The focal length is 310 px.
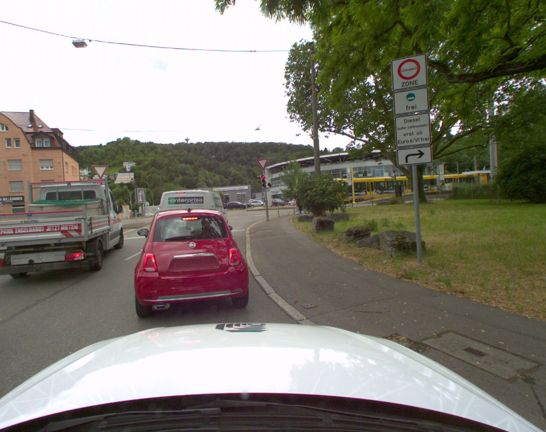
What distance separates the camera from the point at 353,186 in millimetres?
40181

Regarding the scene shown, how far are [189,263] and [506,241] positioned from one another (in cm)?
724

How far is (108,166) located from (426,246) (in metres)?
15.6

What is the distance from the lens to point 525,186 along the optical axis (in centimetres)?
2153

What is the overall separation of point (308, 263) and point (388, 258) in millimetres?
1666

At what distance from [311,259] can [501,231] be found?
5.39 m

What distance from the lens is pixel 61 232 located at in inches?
230

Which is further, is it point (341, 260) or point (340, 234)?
point (340, 234)

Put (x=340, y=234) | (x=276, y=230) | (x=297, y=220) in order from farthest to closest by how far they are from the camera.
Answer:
(x=297, y=220) → (x=276, y=230) → (x=340, y=234)

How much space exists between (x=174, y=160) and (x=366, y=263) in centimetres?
3094

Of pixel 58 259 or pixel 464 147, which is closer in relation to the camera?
pixel 58 259

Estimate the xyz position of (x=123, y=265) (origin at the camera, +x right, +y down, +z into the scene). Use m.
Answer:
(-4.00, 1.30, 7.75)

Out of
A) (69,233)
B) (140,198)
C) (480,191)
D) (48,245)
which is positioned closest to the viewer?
(69,233)

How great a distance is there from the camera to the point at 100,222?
7193 millimetres

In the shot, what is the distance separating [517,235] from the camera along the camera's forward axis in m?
8.39

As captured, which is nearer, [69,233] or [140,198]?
[69,233]

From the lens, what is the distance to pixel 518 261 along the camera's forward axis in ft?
19.1

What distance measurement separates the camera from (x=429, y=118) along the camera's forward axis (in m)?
6.09

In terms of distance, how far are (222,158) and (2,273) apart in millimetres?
31434

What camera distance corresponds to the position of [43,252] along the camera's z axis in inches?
247

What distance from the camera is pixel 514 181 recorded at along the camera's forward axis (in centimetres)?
2185

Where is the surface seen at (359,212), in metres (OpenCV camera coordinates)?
(5.33, -0.24, 20.18)

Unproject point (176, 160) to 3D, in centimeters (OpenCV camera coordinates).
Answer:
(-1122, -625, 3389)
